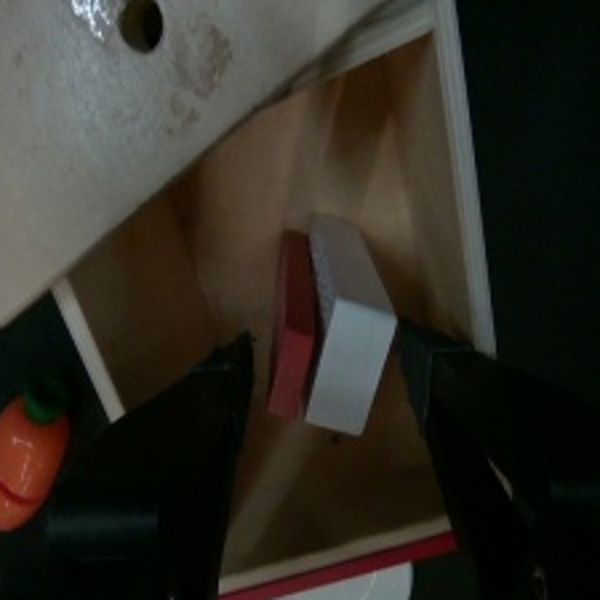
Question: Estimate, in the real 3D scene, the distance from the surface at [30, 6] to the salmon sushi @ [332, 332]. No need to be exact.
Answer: Roughly 9 centimeters

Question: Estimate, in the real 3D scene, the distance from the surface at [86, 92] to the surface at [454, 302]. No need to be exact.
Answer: Roughly 11 centimeters

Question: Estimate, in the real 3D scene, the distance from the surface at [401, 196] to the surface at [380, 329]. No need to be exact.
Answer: Roughly 7 centimeters

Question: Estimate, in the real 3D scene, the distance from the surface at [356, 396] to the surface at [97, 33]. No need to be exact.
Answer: Roughly 10 centimeters

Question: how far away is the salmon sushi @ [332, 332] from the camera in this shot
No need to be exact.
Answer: Roughly 13 centimeters

